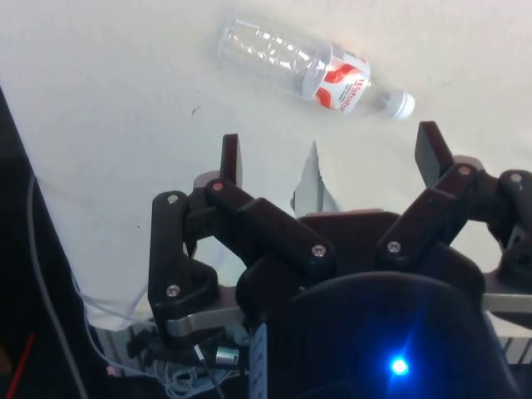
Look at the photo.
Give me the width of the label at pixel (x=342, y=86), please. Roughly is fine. ~5 centimeters
